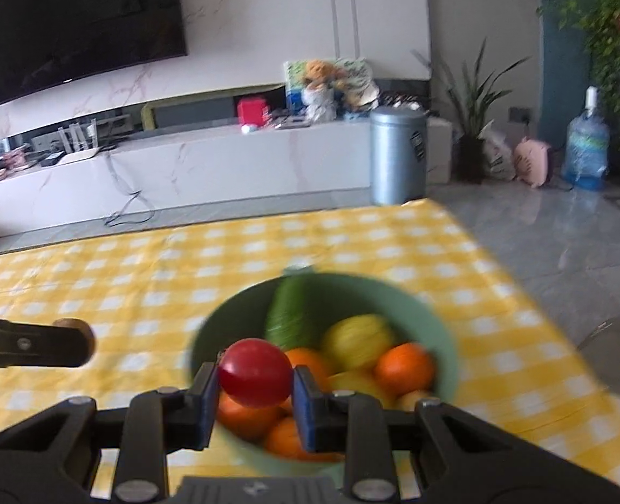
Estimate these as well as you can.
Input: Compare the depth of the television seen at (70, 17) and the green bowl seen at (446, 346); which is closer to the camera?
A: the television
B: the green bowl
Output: B
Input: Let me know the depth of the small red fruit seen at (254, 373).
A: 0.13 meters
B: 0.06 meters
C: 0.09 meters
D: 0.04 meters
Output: A
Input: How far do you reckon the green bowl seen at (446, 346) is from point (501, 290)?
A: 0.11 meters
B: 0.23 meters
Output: B
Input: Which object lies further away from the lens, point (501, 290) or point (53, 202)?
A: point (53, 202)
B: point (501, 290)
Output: A
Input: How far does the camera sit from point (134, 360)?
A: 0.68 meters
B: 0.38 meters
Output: B
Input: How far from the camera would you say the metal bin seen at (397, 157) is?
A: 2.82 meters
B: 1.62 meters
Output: B
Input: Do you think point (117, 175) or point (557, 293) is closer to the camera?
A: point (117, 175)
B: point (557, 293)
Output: B
